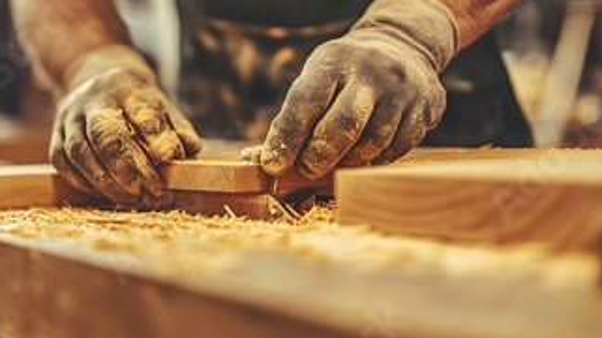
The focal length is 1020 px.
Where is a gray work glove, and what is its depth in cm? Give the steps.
Pixel: (366, 89)
Edges: (274, 175), (449, 10)
Apparent size = √((449 − 274)² + (175 − 10)²) = 241 px
Real size ≈ 20.0 cm
Depth = focal length × real size ÷ apparent size = 1020 × 20.0 ÷ 241 = 84.6 cm
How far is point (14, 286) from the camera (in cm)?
71.1
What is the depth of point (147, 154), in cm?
91.7
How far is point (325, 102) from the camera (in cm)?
83.3
